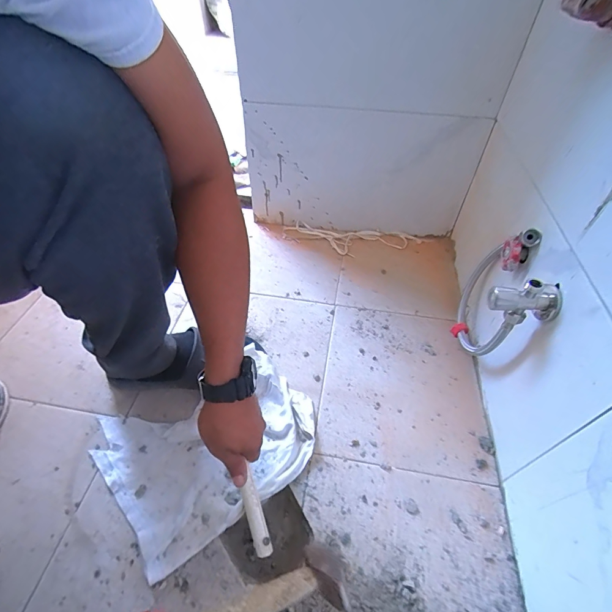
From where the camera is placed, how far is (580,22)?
40.8cm

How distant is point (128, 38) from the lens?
21.7 centimetres

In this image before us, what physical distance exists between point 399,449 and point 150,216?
467 mm

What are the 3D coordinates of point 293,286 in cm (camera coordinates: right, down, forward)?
(-2.7, -4.4, 77.0)

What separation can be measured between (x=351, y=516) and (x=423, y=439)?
6.38 inches

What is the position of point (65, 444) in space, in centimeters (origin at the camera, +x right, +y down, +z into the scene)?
(-36.4, 21.0, 53.2)

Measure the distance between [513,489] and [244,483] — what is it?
1.170 feet

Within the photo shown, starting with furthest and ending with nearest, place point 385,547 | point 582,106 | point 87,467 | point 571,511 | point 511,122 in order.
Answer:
1. point 511,122
2. point 582,106
3. point 87,467
4. point 385,547
5. point 571,511

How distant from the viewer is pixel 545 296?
43.6cm

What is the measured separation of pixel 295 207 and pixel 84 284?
2.096 ft

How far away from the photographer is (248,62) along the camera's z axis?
2.177 feet

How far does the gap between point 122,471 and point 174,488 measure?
8.3 centimetres

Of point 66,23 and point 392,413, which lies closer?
point 66,23

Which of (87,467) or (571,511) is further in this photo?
(87,467)

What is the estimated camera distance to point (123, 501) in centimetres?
48.0

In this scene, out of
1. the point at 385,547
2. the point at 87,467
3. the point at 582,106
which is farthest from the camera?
the point at 582,106

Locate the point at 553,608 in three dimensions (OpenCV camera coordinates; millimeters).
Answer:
(261, 319, 372)

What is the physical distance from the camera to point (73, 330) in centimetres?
68.5

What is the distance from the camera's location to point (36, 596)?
16.50 inches

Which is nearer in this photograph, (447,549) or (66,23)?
(66,23)

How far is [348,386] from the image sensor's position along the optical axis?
605mm

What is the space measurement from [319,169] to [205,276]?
527 mm

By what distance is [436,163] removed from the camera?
76.1 cm
